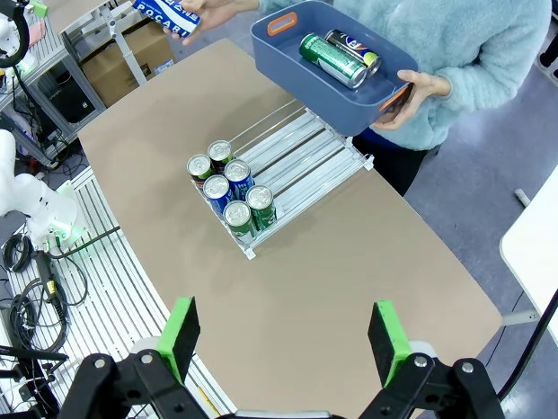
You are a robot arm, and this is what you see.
(1) Give me the range from the camera to the dispenser at pixel 306,155. A rough figure will do.
Solution: around 798 mm
(2) For this image, is point 341,284 less than 430 mm away from the camera? Answer yes or no.
Solution: no
(3) Estimate the camera's range to point 7,253. A rough figure will do.
Solution: around 868 mm
(4) From the camera's point of view, is point 510,218 or point 271,165 farther away?
Solution: point 510,218
(5) Can you tell if point 448,231 is more than 1000 mm away from the camera? Answer yes or no.
Solution: yes
(6) Hey, which is nearer the camera, point 459,378 or point 40,356?
Solution: point 459,378
